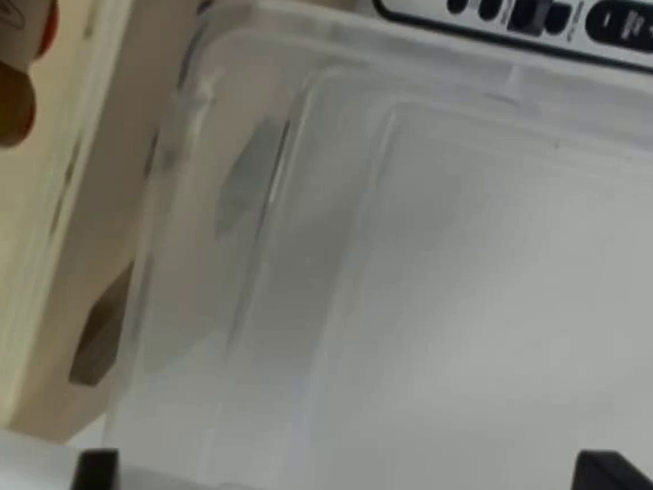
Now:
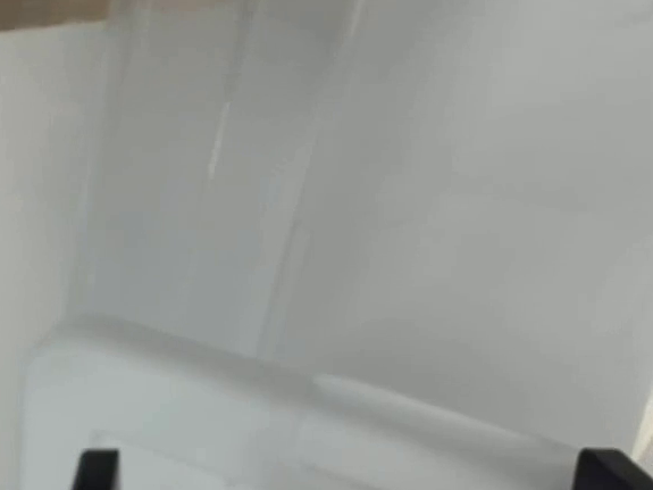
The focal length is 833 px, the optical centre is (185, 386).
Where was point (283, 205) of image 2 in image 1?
[258, 484]
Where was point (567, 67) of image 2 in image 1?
[487, 406]
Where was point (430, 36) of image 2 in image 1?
[374, 371]
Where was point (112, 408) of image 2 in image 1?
out of view
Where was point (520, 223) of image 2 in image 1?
out of view
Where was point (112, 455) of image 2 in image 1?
on the gripper
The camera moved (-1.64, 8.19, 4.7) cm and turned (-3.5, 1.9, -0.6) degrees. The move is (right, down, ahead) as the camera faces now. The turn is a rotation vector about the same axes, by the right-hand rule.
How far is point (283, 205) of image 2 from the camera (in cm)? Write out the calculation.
Same point in image 1: (258, 484)
Lens distortion: small
Corrected for the turn = (258, 484) rotated by (3.5, -1.9, 0.6) degrees = (229, 433)
Disparity in y = 433 - 205 = 228 px
Pixels from centre = 433 - 386 = 47 px
Depth = (focal length * move down - pixels from centre * move ahead) / disparity = (833 * 8.19 - 47 * 4.7) / 228 = (6822.27 - 220.9) / 228 = 6601.37 / 228 = 29.0 cm
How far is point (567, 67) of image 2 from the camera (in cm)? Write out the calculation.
Same point in image 1: (487, 406)
Lens distortion: small
Corrected for the turn = (487, 406) rotated by (3.5, -1.9, 0.6) degrees = (456, 358)
Disparity in y = 358 - 67 = 291 px
Pixels from centre = 358 - 386 = -28 px
Depth = (focal length * move down - pixels from centre * move ahead) / disparity = (833 * 8.19 - (-28) * 4.7) / 291 = (6822.27 - (-131.6)) / 291 = 6953.87 / 291 = 23.9 cm
